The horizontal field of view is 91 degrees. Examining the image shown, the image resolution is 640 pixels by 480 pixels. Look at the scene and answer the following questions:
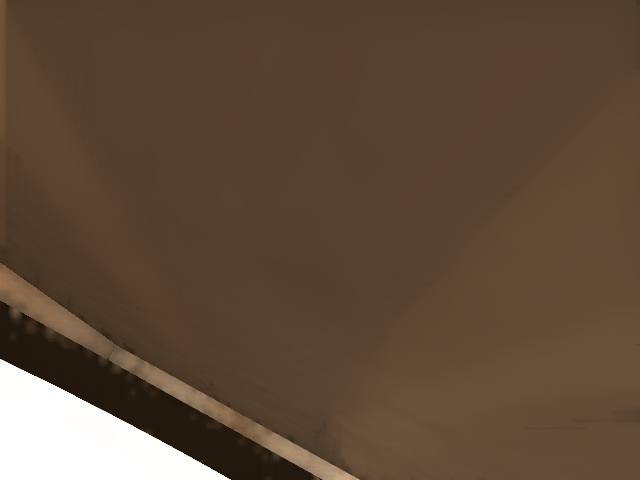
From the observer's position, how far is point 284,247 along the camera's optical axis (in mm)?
119

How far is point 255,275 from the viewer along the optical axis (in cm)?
15.0

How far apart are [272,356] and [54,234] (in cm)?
21.0

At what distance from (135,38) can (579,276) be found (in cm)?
11.8

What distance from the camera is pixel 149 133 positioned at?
10.0 cm

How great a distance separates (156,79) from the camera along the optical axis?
0.266ft

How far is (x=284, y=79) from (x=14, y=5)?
8.0 cm

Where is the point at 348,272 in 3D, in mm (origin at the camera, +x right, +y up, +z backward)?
(10, -12, -113)

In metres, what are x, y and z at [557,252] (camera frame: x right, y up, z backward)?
(0.053, -0.003, -0.070)

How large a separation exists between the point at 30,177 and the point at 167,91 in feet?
0.522

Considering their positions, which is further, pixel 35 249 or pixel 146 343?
pixel 146 343

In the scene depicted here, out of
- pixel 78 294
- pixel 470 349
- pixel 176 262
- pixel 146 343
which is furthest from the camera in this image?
pixel 146 343

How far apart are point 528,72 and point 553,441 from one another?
0.179 m

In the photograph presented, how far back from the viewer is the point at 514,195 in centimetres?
6.4

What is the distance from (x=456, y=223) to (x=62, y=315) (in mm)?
1187

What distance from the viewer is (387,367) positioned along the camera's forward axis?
0.554 feet

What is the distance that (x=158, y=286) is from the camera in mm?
247

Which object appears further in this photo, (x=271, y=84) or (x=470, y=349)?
(x=470, y=349)

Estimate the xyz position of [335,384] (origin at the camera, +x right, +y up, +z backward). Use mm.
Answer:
(12, -114, -245)

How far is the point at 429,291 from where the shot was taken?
0.101 meters

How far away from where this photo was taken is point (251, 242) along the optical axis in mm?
127

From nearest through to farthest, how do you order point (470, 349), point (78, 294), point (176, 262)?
1. point (470, 349)
2. point (176, 262)
3. point (78, 294)

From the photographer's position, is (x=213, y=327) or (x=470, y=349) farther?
(x=213, y=327)
